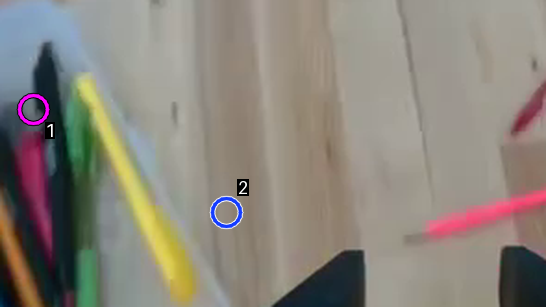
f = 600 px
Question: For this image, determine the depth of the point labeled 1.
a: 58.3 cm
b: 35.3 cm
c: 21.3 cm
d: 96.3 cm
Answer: b

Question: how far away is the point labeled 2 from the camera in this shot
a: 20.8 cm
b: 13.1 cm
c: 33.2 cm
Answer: c

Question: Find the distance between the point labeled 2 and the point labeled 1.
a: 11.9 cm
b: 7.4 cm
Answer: a

